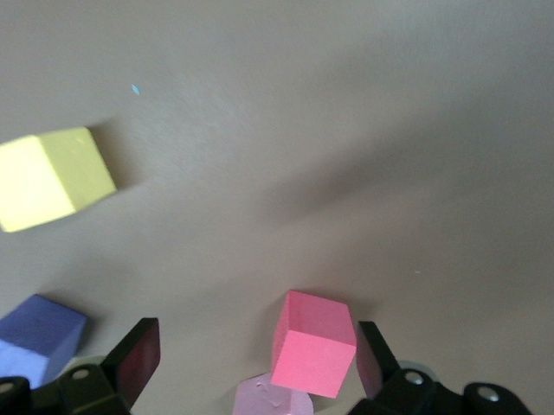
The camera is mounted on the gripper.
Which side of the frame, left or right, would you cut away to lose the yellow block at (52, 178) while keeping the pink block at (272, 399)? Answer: left
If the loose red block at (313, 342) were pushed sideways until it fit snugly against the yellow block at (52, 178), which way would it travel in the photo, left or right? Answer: left
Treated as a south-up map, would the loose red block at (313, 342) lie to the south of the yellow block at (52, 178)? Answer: no
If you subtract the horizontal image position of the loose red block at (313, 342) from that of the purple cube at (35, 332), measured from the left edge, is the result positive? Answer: no
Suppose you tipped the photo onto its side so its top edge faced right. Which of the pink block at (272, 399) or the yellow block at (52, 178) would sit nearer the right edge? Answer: the yellow block
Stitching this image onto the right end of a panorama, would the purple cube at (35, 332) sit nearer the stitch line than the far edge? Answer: yes
